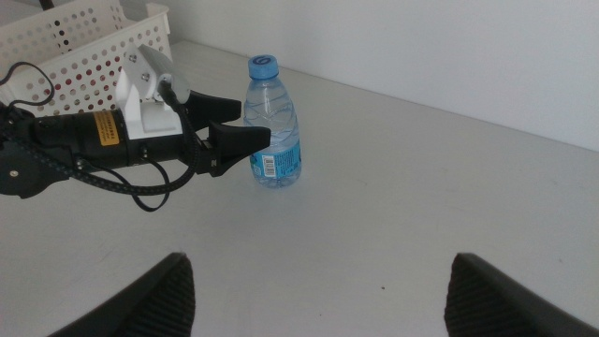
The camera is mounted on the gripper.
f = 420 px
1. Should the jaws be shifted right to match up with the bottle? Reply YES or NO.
NO
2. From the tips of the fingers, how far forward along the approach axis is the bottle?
14.4 inches
